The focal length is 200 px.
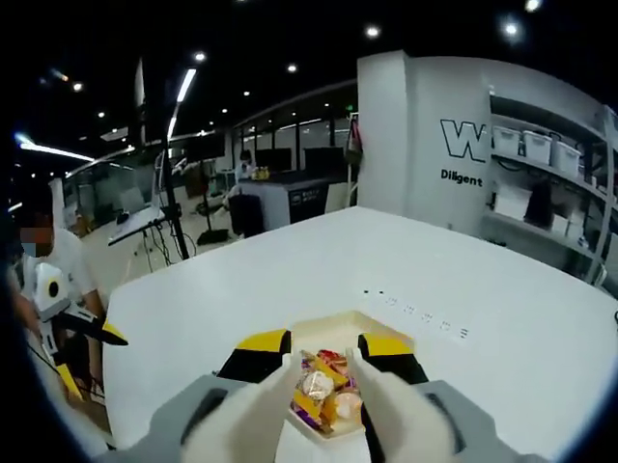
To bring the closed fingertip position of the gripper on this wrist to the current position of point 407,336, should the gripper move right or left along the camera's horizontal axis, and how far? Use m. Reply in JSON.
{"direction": "right", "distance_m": 0.121}

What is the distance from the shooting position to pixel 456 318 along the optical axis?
1.059 feet

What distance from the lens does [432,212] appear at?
224.2cm

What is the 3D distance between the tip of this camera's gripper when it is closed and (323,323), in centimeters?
20.7

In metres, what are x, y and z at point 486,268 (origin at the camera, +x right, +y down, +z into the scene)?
(0.517, 0.087, 0.476)

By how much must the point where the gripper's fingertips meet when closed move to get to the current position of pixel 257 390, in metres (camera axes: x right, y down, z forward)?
(-0.032, -0.007, -0.077)

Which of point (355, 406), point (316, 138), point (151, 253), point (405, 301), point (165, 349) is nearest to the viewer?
point (355, 406)

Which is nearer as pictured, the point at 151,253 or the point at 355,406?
the point at 355,406

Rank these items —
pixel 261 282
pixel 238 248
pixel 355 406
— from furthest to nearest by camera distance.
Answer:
pixel 238 248 > pixel 261 282 > pixel 355 406

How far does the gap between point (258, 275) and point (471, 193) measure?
2.396 meters

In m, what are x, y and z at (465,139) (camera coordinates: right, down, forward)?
(1.669, -1.162, 1.677)

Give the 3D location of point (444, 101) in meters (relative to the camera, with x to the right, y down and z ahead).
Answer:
(1.477, -1.650, 1.657)

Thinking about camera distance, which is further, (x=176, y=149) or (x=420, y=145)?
(x=176, y=149)

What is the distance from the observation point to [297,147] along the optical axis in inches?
157.07

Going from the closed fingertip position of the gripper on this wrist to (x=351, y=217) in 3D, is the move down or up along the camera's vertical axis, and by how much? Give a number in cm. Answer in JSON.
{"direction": "up", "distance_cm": 16.1}

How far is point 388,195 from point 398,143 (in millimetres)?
657

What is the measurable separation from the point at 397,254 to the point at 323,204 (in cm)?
195.6

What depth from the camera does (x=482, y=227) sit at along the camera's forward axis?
1.755 metres

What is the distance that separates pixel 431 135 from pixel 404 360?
2635 millimetres

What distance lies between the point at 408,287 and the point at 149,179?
4943mm

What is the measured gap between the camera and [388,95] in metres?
1.890

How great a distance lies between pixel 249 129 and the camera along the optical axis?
4.805m

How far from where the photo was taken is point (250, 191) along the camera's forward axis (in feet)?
8.462

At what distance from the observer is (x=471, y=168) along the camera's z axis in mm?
1742

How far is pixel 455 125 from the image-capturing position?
67.05 inches

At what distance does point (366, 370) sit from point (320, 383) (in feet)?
0.540

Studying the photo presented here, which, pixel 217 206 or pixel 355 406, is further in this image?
pixel 217 206
